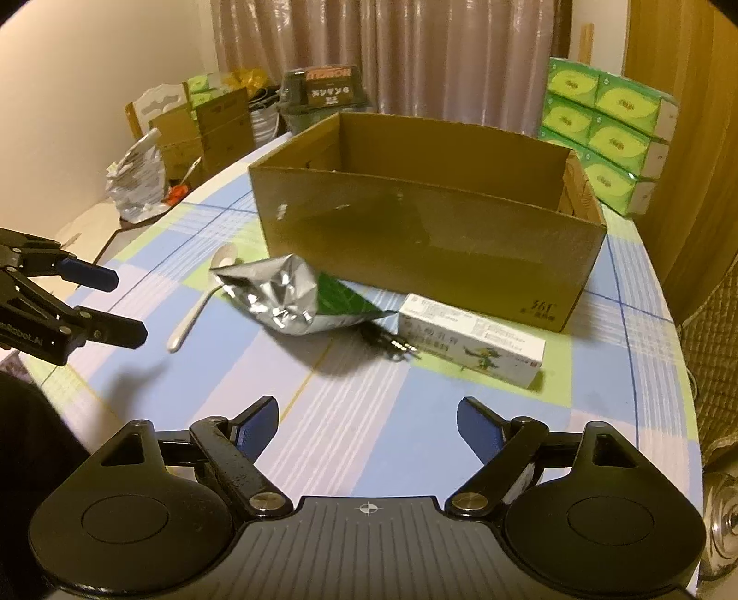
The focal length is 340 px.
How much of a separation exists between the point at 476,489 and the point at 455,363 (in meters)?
0.235

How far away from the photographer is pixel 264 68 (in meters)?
1.460

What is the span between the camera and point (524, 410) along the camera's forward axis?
0.254 metres

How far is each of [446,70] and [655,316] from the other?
1.440 m

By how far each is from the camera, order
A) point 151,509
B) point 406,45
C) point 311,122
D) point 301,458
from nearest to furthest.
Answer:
point 151,509, point 301,458, point 311,122, point 406,45

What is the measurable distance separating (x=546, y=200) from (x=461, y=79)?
1243mm

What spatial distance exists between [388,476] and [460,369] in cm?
11.1

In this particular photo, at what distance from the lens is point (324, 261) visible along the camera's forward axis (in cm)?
36.0

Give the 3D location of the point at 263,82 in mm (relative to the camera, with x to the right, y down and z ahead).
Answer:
(-520, -1196, 1408)

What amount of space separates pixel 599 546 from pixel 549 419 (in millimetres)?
238

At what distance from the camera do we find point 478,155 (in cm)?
41.0

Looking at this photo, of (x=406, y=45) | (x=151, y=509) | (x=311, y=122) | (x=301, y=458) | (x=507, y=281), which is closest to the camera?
(x=151, y=509)

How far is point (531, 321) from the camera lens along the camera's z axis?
1.018 feet

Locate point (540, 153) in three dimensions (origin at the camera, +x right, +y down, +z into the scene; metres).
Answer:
(0.225, -0.211, 0.368)

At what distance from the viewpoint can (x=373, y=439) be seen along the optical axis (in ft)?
0.811

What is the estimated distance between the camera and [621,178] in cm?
44.5

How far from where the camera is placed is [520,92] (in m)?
1.151

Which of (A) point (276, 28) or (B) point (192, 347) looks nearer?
(B) point (192, 347)

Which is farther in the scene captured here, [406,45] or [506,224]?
[406,45]

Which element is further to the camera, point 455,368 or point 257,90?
point 257,90

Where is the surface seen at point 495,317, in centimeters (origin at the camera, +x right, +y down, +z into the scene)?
(12.8, 0.0, 32.5)

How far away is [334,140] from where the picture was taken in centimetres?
44.8

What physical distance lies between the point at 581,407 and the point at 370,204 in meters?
0.256
